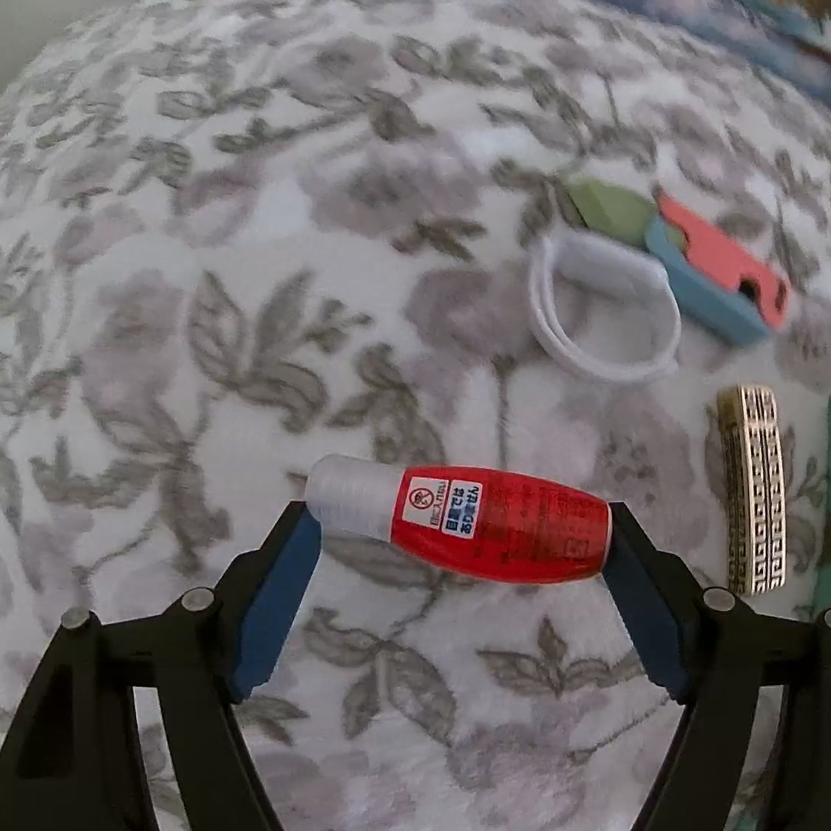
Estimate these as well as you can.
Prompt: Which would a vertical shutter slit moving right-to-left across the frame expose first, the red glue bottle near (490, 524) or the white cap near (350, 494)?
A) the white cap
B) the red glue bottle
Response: B) the red glue bottle

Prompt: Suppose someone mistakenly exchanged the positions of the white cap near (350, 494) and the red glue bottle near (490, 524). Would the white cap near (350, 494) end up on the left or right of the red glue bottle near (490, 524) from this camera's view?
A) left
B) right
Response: B) right

